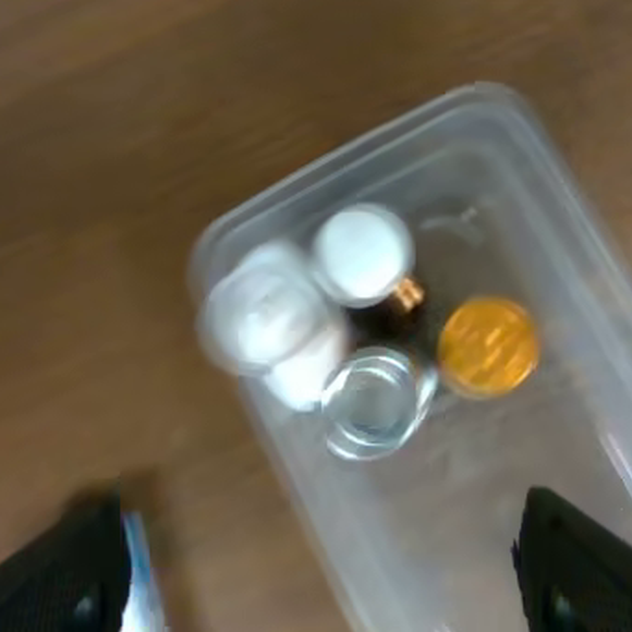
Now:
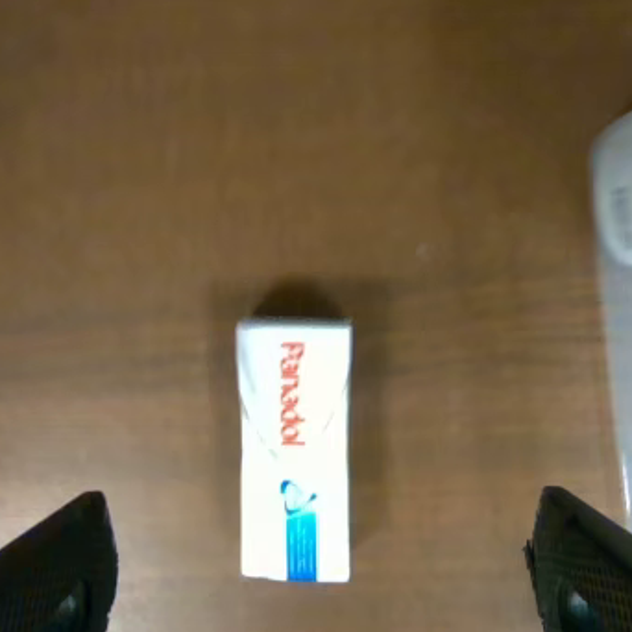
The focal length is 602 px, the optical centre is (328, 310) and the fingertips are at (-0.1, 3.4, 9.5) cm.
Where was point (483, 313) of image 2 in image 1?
[238, 472]
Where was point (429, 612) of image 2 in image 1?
out of view
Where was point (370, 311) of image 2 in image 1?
[153, 495]
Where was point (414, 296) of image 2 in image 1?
[182, 473]
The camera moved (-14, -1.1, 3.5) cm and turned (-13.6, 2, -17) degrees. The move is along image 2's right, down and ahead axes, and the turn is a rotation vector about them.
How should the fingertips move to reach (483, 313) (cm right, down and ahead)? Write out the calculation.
In image 1: (238, 472)
Lens distortion: small
With the camera's turn undone = (238, 472) rotated by (13.6, -2, 17) degrees = (198, 293)
Disparity in x = 198 - 483 = -285 px
Pixels from centre = 198 - 328 = -130 px
Depth = (focal length * move right - pixels from centre * move ahead) / disparity = (602 * (-14) - (-130) * 3.5) / (-285) = (-8428 - (-455)) / (-285) = -7973 / (-285) = 28.0 cm
Right of the camera = (x - centre x) * depth / focal length = (483 - 328) * 28.0 / 602 = 7.2 cm
Down from the camera = (y - centre y) * depth / focal length = (313 - 310) * 28.0 / 602 = 0.1 cm
From the fingertips = (right, down, depth) - fingertips = (7.2, 0.1, 28.0) - (-0.1, 3.4, 9.5) = (7.3, -3.3, 18.5) cm
Would the fingertips close on that exact spot? no
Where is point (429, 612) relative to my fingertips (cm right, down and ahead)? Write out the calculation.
In image 1: out of view, so can't triangulate
Depth: about 30.6 cm
Right of the camera: about 5.2 cm
Down from the camera: about 15.5 cm
From the fingertips = (right, down, depth) - fingertips = (5.2, 15.5, 30.6) - (-0.1, 3.4, 9.5) = (5.3, 12.1, 21.1) cm
Would the fingertips close on that exact spot? no
